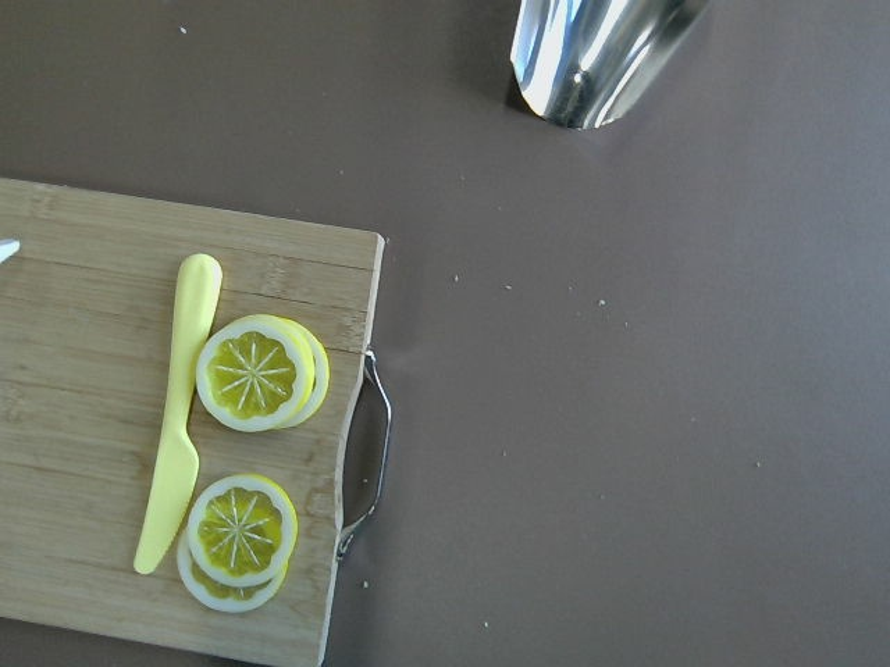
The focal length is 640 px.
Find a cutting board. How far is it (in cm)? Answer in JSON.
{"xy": [88, 285], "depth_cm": 34.7}
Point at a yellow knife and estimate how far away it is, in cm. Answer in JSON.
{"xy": [199, 281], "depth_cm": 33.5}
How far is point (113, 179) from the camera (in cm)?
36.3
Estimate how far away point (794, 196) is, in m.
0.350
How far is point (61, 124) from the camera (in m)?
0.364
